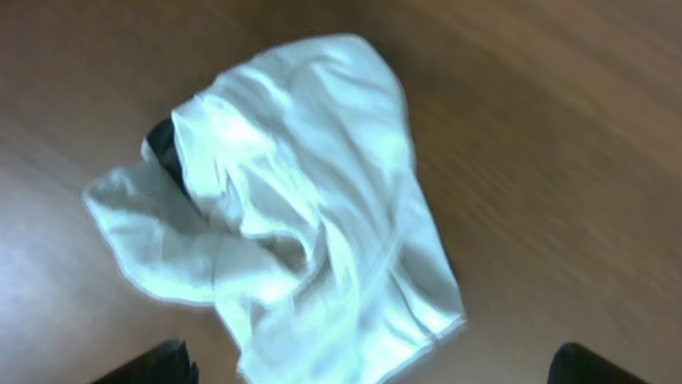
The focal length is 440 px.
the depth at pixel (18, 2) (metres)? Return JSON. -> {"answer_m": 0.364}
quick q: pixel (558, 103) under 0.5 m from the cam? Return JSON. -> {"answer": true}
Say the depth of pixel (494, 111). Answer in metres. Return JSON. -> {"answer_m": 0.295}
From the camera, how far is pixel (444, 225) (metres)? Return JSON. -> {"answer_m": 0.297}
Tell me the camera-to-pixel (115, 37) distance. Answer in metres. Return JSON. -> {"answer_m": 0.348}
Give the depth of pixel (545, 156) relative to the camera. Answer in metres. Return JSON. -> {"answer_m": 0.288}
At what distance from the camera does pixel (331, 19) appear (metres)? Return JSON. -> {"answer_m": 0.319}
